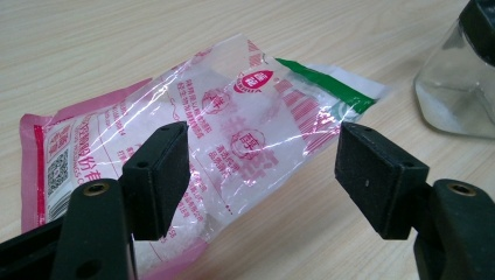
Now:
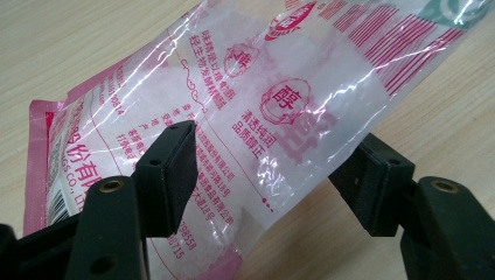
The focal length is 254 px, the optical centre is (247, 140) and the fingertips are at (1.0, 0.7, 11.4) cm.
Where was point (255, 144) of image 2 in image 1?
[224, 168]
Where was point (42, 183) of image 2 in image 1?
[35, 187]
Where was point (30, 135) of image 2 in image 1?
[22, 145]
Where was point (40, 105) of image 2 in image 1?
[29, 118]
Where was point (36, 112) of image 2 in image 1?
[26, 124]
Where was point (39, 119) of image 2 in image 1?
[28, 131]
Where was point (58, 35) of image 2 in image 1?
[40, 52]
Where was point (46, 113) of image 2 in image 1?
[34, 126]
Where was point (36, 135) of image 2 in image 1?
[28, 145]
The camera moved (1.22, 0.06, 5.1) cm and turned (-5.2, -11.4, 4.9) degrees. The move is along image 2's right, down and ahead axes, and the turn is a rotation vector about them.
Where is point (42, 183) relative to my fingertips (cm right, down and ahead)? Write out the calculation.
Same point in image 1: (35, 187)
Lens distortion: small
With the camera's turn undone = (35, 187) rotated by (5.2, 11.4, -4.9) degrees = (115, 173)
Shift in x = 115 - 42 = 73 px
Pixels from centre = 115 - 247 = -132 px
Depth = (focal length * move right - pixels from centre * move ahead) / shift = (254 * 1.22 - (-132) * 5.1) / 73 = (309.88 - (-673.2)) / 73 = 983.08 / 73 = 13.5 cm
Right of the camera = (x - centre x) * depth / focal length = (42 - 247) * 13.5 / 254 = -10.9 cm
Down from the camera = (y - centre y) * depth / focal length = (183 - 140) * 13.5 / 254 = 2.3 cm
Offset = (right, down, depth) - fingertips = (-10.9, 2.3, 13.5) - (1.0, 0.7, 11.4) = (-11.9, 1.6, 2.1) cm
Would the fingertips close on that exact spot? no
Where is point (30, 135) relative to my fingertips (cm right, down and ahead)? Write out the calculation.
Same point in image 1: (22, 145)
Lens distortion: small
With the camera's turn undone = (22, 145) rotated by (5.2, 11.4, -4.9) degrees = (100, 137)
Shift in x = 100 - 30 = 70 px
Pixels from centre = 100 - 247 = -147 px
Depth = (focal length * move right - pixels from centre * move ahead) / shift = (254 * 1.22 - (-147) * 5.1) / 70 = (309.88 - (-749.7)) / 70 = 1059.58 / 70 = 15.1 cm
Right of the camera = (x - centre x) * depth / focal length = (30 - 247) * 15.1 / 254 = -12.9 cm
Down from the camera = (y - centre y) * depth / focal length = (135 - 140) * 15.1 / 254 = -0.3 cm
Offset = (right, down, depth) - fingertips = (-12.9, -0.3, 15.1) - (1.0, 0.7, 11.4) = (-13.9, -1.0, 3.7) cm
Would the fingertips close on that exact spot? no
